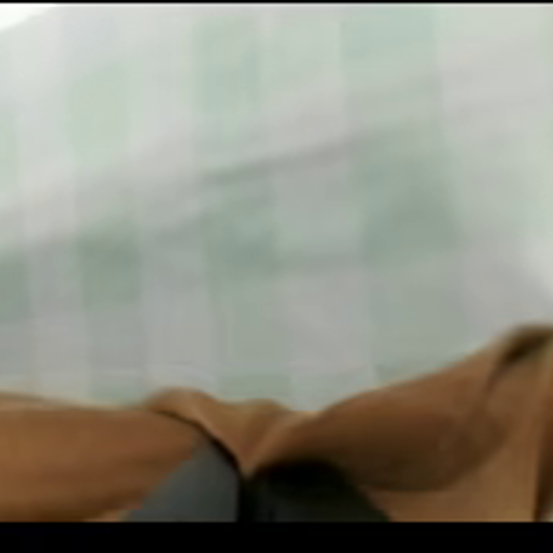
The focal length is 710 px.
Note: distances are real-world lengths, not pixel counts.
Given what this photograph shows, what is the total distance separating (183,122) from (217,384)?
13.1cm

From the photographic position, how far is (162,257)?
0.356 metres

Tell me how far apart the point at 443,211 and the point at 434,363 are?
0.061 m

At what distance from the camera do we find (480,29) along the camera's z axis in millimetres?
286

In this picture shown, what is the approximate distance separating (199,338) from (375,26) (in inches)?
6.37

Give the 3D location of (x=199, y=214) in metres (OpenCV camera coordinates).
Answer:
(-0.038, -0.030, 0.346)

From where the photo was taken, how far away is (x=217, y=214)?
0.341m

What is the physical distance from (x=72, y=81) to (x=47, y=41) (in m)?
0.030

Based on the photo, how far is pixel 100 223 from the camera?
0.376 meters

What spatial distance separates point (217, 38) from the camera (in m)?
0.344

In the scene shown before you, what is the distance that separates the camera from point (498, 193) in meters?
0.280

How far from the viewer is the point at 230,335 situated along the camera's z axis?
1.098 ft

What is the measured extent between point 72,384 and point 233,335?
10.9 centimetres

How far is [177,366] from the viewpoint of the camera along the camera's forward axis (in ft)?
1.146

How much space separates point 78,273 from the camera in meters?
0.383

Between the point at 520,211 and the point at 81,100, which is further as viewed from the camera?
the point at 81,100

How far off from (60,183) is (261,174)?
0.421ft

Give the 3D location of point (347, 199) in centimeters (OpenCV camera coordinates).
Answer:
(3.1, -3.3, 30.9)

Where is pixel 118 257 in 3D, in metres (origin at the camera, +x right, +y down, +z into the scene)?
(-0.083, -0.010, 0.369)
